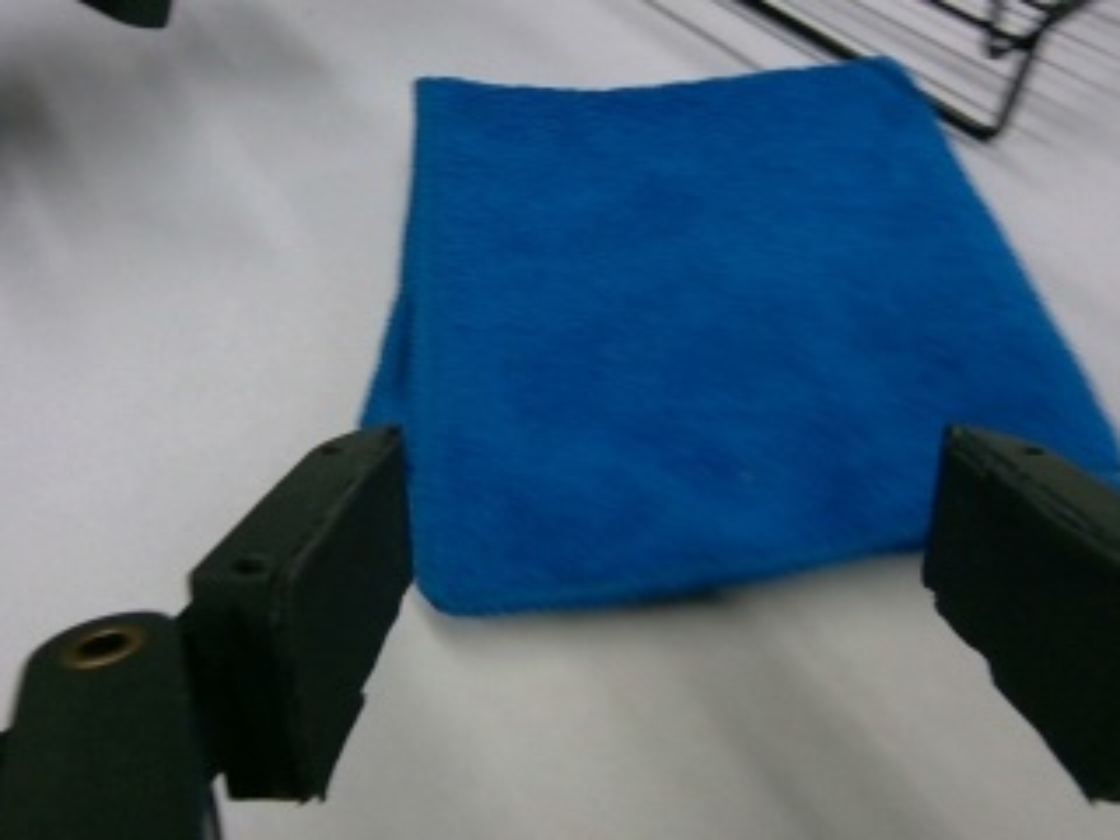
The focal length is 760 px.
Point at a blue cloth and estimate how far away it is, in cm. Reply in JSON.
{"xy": [719, 302], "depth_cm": 18.7}
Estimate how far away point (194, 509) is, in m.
0.180
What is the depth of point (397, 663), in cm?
15.6
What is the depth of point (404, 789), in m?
0.143
